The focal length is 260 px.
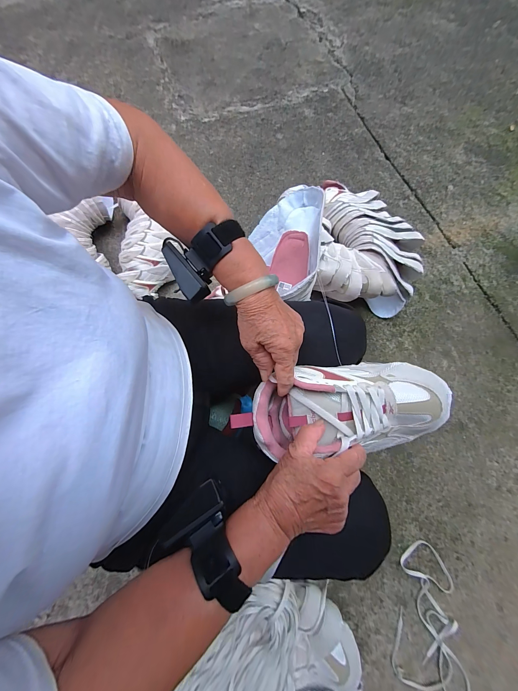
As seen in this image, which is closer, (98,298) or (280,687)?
(98,298)

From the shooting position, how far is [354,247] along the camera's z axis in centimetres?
81.0

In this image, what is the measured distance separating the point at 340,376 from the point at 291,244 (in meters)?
0.27

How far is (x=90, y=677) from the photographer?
0.638 ft

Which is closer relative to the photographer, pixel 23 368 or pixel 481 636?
pixel 23 368

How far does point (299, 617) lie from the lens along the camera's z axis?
52.9 centimetres

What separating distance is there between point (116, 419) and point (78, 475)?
4.3cm

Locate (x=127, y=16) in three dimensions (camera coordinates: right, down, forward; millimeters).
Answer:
(-811, -2016, 1461)

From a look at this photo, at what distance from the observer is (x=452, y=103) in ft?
3.92

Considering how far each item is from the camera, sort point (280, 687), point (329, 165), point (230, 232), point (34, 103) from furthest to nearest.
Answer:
1. point (329, 165)
2. point (280, 687)
3. point (230, 232)
4. point (34, 103)

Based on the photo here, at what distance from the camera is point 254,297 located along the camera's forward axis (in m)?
0.28

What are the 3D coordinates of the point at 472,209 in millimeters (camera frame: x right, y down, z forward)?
(821, -529, 1008)

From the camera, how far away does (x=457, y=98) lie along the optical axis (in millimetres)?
1203

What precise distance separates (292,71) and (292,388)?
173.8 cm

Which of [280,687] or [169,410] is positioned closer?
[169,410]

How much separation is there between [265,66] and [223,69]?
0.729 feet

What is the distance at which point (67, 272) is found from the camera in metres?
0.18

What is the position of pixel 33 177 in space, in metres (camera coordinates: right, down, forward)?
(-0.163, -0.121, 0.177)

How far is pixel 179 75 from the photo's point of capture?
4.213ft

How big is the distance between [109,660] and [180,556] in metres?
0.07

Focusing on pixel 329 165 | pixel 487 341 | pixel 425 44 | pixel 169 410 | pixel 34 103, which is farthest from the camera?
pixel 425 44

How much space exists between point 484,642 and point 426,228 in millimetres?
1170

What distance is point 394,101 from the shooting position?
1.20 m
